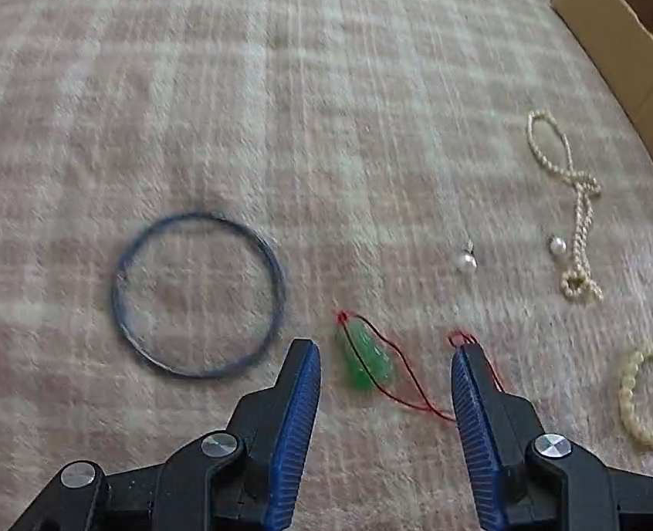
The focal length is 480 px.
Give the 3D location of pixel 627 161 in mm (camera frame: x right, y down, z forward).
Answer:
(206, -70, 276)

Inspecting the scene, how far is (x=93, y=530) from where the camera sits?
0.195ft

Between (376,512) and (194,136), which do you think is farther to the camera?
(194,136)

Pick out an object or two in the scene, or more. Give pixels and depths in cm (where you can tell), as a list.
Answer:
- green pendant [364,362]: 18.9 cm
- long pearl necklace [581,228]
- blue ring [197,292]
- blanket [73,72]: 21.5 cm
- small pearl [467,263]: 21.1 cm

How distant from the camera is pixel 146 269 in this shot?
18.6cm

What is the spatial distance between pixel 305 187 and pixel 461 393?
0.136 metres

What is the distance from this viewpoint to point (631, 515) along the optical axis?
0.058m

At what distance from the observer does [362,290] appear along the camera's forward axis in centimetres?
20.1

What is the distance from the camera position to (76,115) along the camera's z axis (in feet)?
0.673

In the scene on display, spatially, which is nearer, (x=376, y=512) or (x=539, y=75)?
(x=376, y=512)

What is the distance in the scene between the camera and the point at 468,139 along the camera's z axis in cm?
24.9

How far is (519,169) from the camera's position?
0.249 metres

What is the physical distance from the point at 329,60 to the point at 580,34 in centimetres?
23.4

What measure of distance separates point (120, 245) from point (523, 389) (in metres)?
0.185

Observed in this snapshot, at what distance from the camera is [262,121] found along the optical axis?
0.744 ft

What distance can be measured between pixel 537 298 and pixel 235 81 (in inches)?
7.48

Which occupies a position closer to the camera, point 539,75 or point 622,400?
point 622,400

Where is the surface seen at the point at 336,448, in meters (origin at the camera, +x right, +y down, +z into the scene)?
(0.002, 0.070, 0.174)
